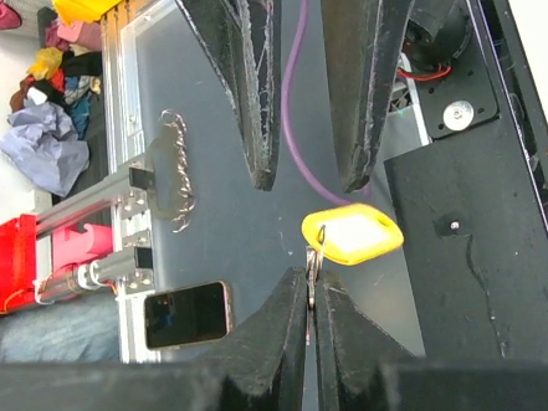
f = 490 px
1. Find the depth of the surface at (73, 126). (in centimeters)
233.6
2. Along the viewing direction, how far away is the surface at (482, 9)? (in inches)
18.4
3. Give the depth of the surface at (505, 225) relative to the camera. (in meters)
0.421
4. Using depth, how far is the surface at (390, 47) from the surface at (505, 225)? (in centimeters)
35.8
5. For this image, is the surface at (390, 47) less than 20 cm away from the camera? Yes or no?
yes
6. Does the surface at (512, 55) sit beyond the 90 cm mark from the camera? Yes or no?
no
